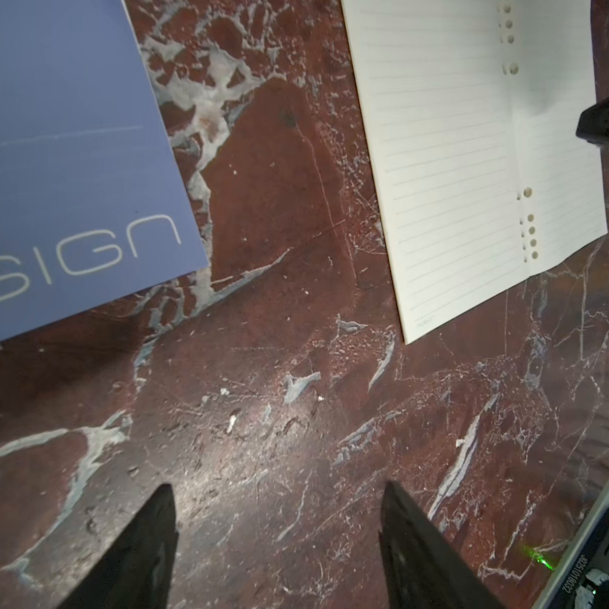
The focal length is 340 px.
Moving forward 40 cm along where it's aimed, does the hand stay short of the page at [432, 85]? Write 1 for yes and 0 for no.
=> 0
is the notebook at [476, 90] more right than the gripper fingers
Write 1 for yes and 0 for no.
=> 1
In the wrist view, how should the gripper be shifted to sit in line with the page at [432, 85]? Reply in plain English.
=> Move the gripper 10.0 cm right and 10.6 cm up.
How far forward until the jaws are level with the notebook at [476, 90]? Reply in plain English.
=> It's 21.2 cm.
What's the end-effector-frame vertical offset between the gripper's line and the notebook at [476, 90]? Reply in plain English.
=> Approximately 10.5 cm up.
